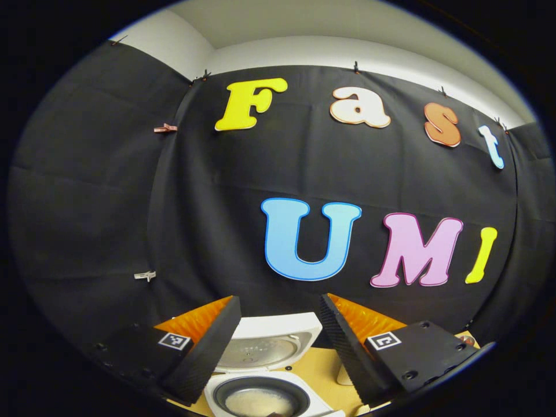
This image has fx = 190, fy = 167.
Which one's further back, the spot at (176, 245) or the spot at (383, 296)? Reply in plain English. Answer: The farther one is the spot at (176, 245).
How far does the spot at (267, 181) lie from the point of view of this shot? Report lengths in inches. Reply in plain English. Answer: I'd say 24.7 inches.
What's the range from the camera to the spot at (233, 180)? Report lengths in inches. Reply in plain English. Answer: Looks like 25.8 inches.
